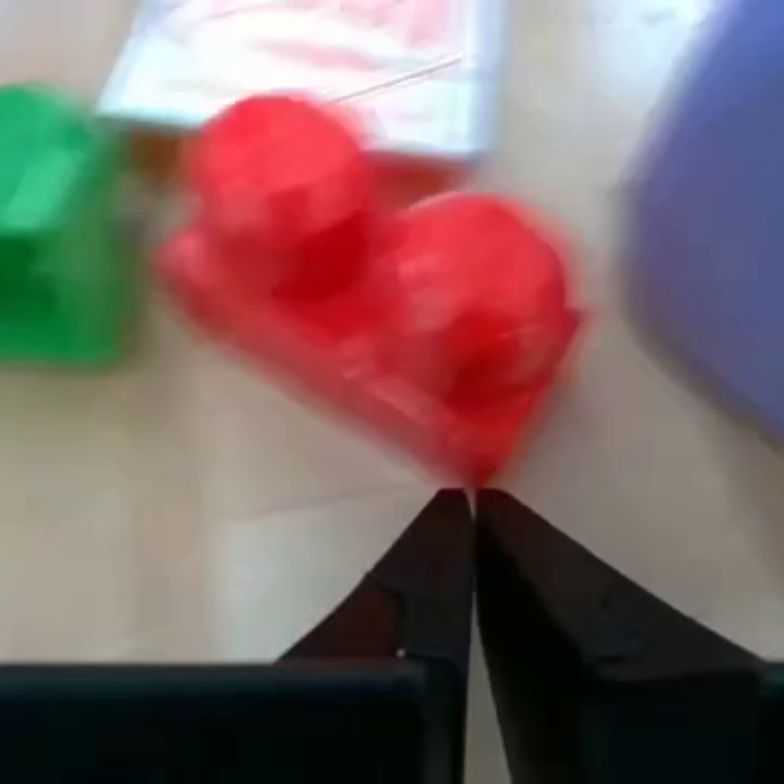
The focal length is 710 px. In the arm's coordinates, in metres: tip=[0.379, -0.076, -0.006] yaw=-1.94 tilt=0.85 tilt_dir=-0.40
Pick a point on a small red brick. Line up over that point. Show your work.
Small red brick: pixel (380, 305)
Going straight down, the gripper lands at: (476, 530)
Gap right in the image ≈ -0.016 m
Gap up in the image ≈ 0.024 m
Image right, in the arm's axes = (cos(yaw), sin(yaw)) = (cos(-1.94), sin(-1.94)) = (-0.361, -0.933)
Image up, in the arm's axes = (-sin(yaw), cos(yaw)) = (0.933, -0.361)
Move = gap right * image right + gap up * image up = -0.016 * (-0.361, -0.933) + 0.024 * (0.933, -0.361) = (0.028, 0.006) m
Goal = tip + move = (0.379, -0.076) + (0.028, 0.006) = (0.407, -0.070) m
Distance to move = sqrt(0.028^2 + 0.006^2) = 0.029 m
Lined up before moving (within 0.02 m)? 0.029 >= 0.02, so no
